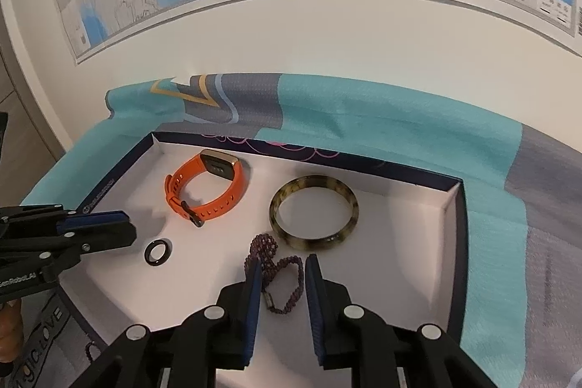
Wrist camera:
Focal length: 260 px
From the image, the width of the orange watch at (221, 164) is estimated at 6.4 centimeters.
